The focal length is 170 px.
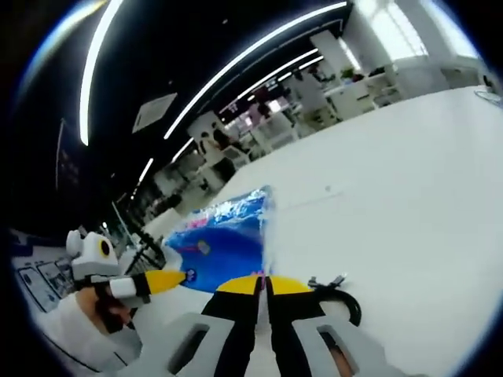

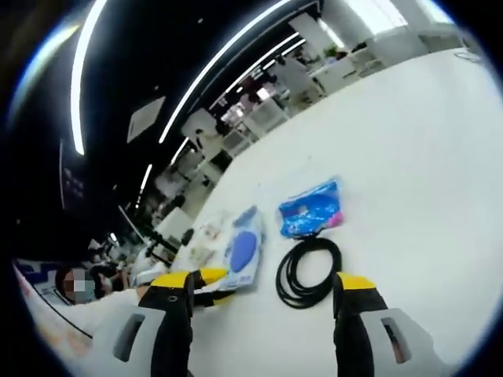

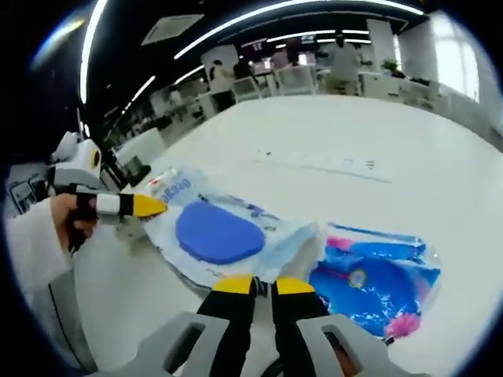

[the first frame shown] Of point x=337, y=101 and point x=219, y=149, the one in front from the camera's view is point x=337, y=101.
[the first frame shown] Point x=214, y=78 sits 3.12 metres from the camera.
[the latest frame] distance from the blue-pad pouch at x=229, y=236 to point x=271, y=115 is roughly 0.50 metres
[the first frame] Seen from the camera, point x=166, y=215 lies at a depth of 1.91 metres.
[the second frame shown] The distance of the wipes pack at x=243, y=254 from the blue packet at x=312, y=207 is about 0.18 metres.
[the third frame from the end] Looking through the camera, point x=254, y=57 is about 3.63 metres away.
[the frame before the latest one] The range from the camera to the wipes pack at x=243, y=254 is 0.35 metres.
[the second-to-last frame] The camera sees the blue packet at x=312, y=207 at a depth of 0.30 metres.
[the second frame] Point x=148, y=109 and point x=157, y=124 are 1.67 metres apart.
